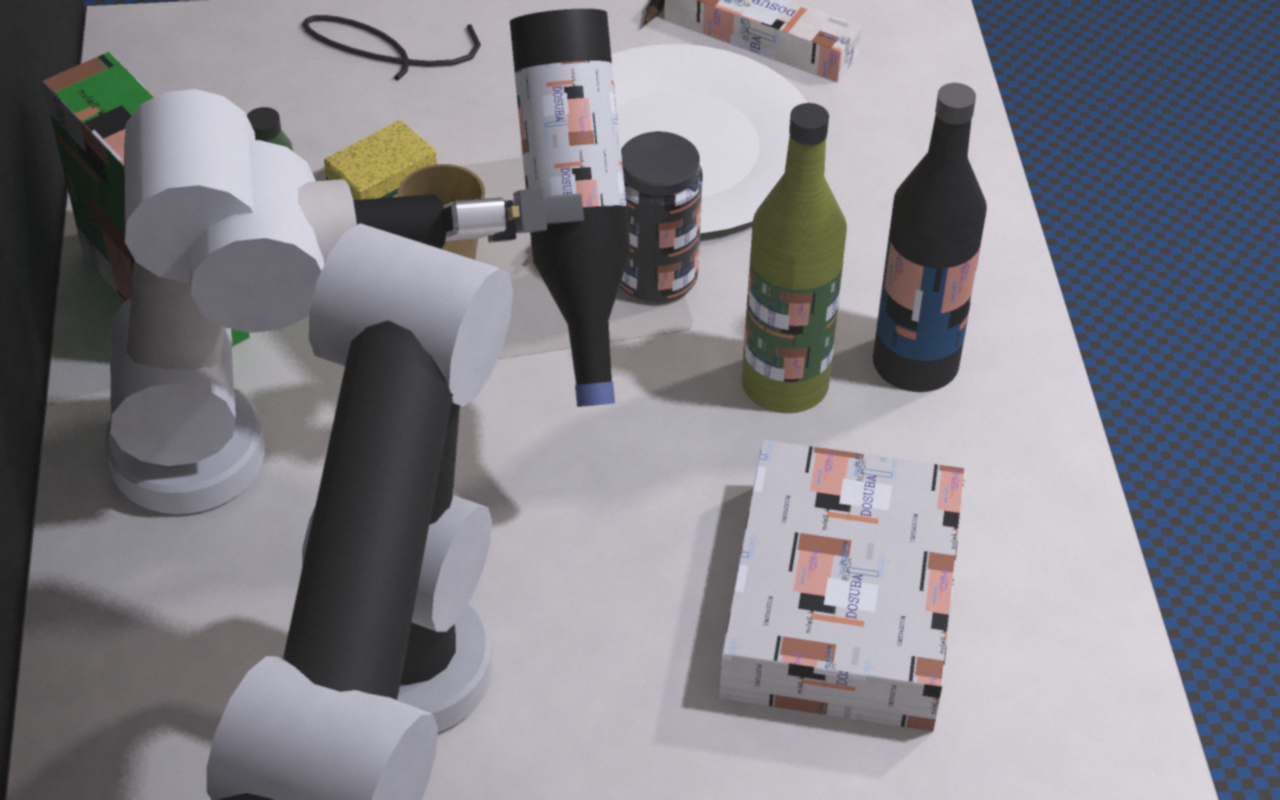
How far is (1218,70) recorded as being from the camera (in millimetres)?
3410

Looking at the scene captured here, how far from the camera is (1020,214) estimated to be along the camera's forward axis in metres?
2.114

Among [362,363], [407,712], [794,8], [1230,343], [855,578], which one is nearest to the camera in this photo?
[407,712]

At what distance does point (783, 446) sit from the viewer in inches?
72.51

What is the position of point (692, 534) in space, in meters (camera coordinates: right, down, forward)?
(0.043, 0.109, 1.856)

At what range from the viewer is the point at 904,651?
1.708m

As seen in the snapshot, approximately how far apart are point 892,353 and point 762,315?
0.138 metres

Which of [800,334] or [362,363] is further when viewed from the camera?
[800,334]

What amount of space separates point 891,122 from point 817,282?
41.7 cm

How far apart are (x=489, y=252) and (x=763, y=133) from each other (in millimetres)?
300

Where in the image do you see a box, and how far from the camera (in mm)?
[844, 586], 1748 mm

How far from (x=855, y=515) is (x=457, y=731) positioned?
1.160 ft

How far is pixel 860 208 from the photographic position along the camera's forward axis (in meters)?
2.117

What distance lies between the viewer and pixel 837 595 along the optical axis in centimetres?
174.2

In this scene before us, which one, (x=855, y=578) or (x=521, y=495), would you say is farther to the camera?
(x=521, y=495)

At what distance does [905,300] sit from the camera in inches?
74.40

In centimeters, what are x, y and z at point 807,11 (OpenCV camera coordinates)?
(16.5, -38.3, 224.6)

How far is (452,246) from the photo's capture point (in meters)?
2.008
